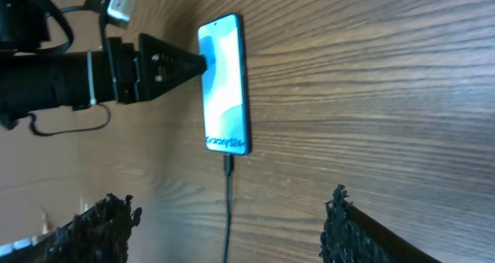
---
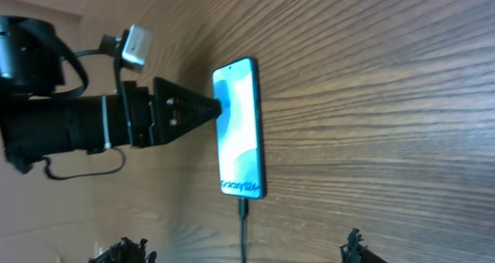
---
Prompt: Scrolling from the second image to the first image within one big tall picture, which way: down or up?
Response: down

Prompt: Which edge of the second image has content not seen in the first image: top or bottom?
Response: top

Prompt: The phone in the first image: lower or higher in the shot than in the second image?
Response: higher

